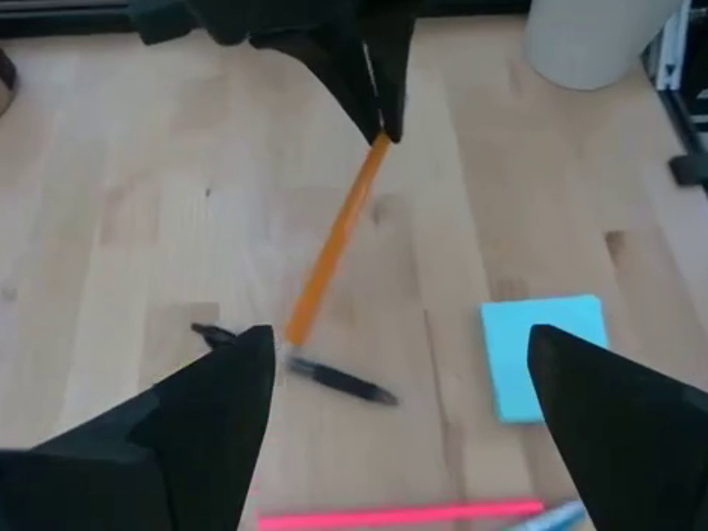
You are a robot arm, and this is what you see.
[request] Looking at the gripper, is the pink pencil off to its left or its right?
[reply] right
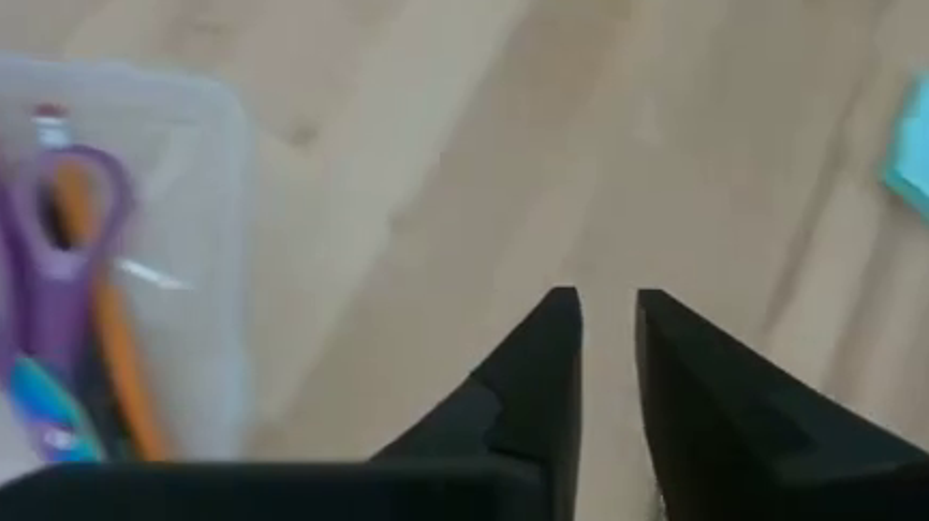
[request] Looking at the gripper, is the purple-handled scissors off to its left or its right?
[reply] left
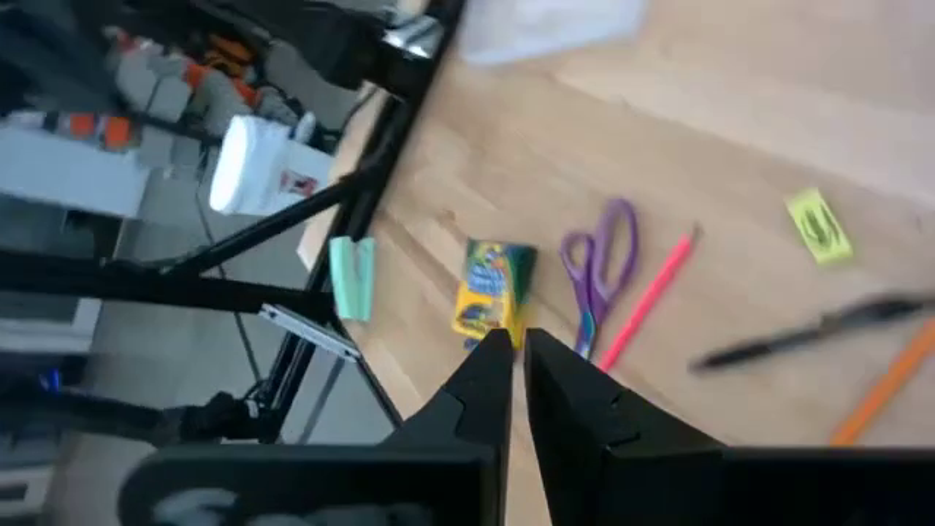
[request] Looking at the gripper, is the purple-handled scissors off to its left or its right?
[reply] right
